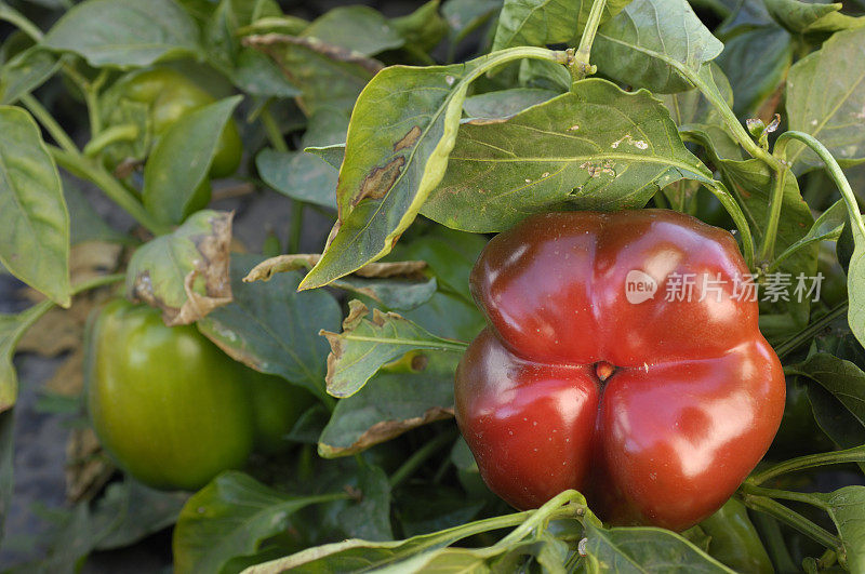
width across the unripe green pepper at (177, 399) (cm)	8
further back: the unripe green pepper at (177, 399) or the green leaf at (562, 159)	unripe green pepper
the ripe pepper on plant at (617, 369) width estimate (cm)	9
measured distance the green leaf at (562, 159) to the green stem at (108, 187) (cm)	23
